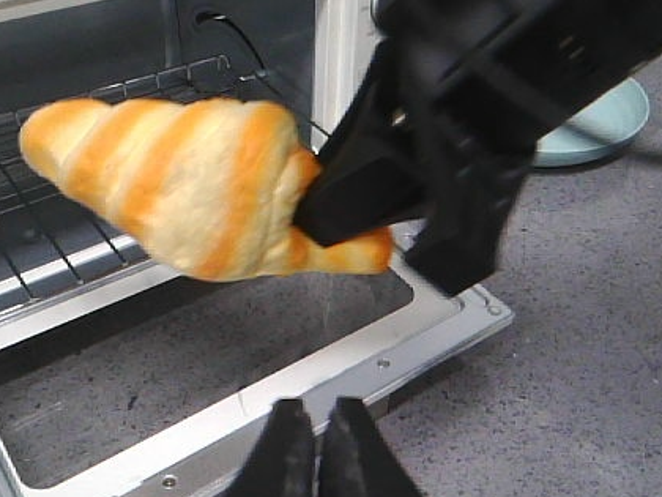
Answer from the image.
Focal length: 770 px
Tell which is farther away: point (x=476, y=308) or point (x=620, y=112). point (x=620, y=112)
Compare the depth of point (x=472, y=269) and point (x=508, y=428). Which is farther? point (x=508, y=428)
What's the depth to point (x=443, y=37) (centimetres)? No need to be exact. 23
